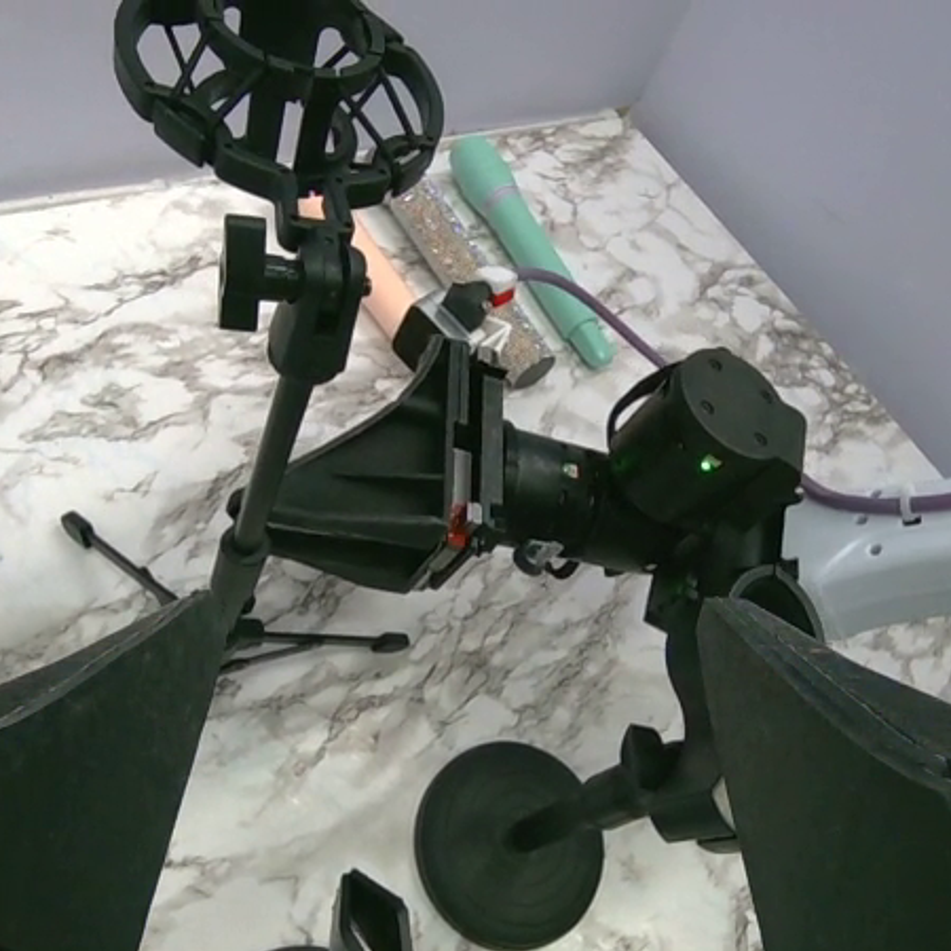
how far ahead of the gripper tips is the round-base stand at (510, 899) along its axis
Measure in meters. Roughly 0.043 meters.
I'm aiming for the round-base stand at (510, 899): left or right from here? Right.
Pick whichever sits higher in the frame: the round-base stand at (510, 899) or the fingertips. The fingertips.
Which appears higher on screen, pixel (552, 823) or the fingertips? The fingertips.
